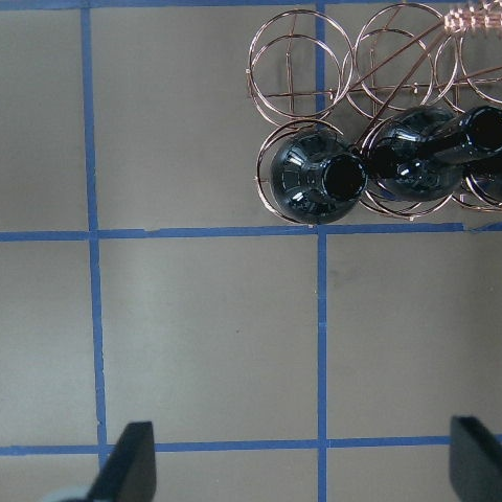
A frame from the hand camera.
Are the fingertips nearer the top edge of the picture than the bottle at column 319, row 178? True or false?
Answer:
false
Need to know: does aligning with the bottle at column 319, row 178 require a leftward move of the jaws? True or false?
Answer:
false
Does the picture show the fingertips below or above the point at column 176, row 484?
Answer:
above
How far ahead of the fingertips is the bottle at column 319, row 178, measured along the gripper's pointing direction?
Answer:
approx. 11.6 centimeters
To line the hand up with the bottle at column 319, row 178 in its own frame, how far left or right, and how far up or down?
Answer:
right: 1.9 centimeters / up: 8.9 centimeters
